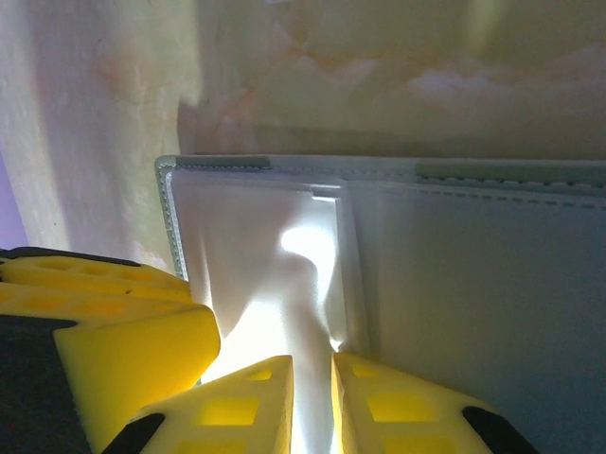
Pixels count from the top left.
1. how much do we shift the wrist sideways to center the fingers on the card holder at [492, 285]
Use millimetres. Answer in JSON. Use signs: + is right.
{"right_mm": 32}
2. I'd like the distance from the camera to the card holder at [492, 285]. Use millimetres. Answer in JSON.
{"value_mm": 65}
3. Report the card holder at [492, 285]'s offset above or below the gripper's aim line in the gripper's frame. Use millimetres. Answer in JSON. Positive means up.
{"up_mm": 35}
